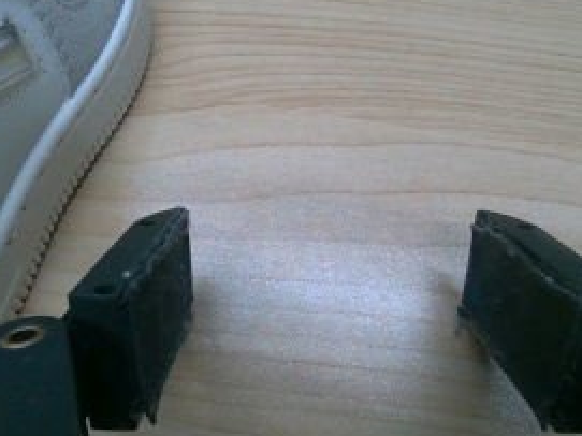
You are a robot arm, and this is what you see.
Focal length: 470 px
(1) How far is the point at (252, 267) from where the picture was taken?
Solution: about 11.1 centimetres
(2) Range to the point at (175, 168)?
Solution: about 12.4 centimetres
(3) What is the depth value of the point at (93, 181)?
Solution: about 12.2 centimetres
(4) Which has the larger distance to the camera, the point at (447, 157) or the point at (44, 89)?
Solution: the point at (447, 157)
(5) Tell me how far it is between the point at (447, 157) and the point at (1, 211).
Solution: about 10.8 centimetres
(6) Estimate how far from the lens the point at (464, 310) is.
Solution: about 10.2 centimetres
